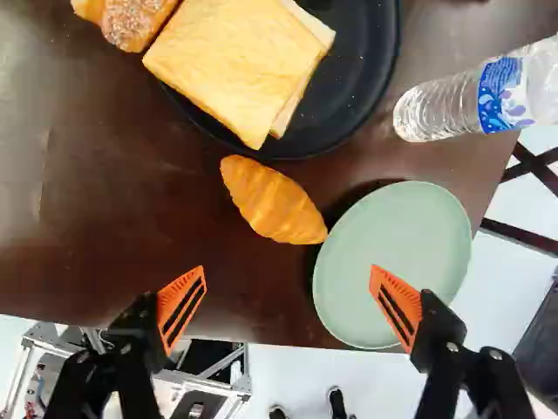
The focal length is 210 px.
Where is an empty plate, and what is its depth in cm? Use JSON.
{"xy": [401, 232], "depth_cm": 29.2}
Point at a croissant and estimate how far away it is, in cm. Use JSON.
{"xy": [274, 200], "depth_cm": 20.4}
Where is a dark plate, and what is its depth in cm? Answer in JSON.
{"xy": [354, 96], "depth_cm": 22.9}
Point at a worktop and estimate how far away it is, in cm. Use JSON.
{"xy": [105, 200], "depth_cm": 20.7}
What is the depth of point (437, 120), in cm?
20.2
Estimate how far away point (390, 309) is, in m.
0.15
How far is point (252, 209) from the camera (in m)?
0.21
